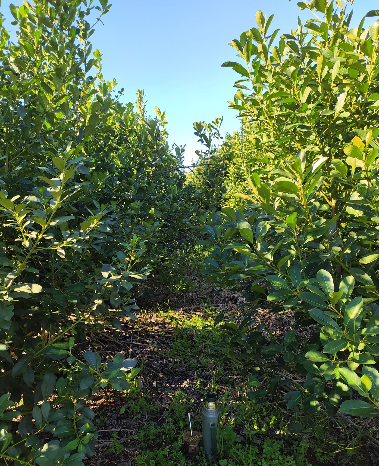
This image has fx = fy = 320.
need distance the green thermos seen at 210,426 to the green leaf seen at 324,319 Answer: 1.06m
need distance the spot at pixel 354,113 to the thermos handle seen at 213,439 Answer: 1.80m
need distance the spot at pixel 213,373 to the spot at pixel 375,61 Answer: 2.06m
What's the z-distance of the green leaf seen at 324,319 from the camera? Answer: 1.07m
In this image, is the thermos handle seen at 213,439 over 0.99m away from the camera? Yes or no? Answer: Yes
